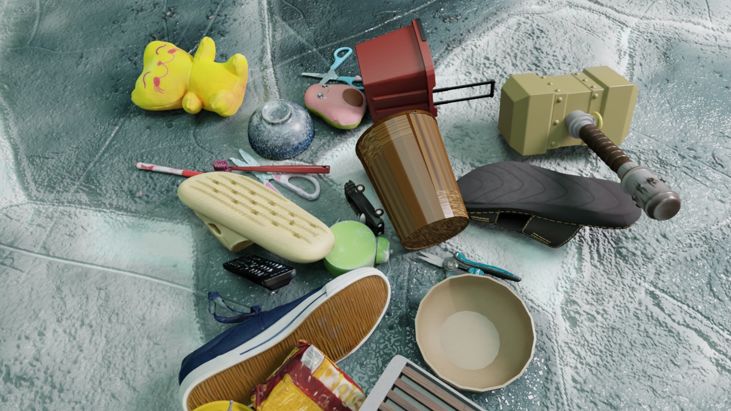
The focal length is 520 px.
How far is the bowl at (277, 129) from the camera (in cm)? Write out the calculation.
Edges: (247, 129), (314, 129)
Actual size across the line of sight ~ 11.1 cm
Size in pixels = 314 - 247 = 67 px
Distance = focal length * actual size / size in pixels = 520 * 11.1 / 67 = 86.1 cm
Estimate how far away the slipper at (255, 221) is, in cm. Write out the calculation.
Edges: (184, 180), (322, 259)
Actual size across the line of sight ~ 23.1 cm
Size in pixels = sqrt((322 - 184)**2 + (259 - 180)**2) = 159 px
Distance = focal length * actual size / size in pixels = 520 * 23.1 / 159 = 75.5 cm
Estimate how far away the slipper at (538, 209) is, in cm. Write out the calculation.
Edges: (457, 180), (638, 219)
Actual size across the line of sight ~ 27.3 cm
Size in pixels = sqrt((638 - 457)**2 + (219 - 180)**2) = 185 px
Distance = focal length * actual size / size in pixels = 520 * 27.3 / 185 = 76.7 cm
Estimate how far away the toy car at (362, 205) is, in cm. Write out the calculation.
Edges: (345, 183), (384, 232)
Actual size across the line of sight ~ 9.4 cm
Size in pixels = sqrt((384 - 345)**2 + (232 - 183)**2) = 63 px
Distance = focal length * actual size / size in pixels = 520 * 9.4 / 63 = 77.6 cm
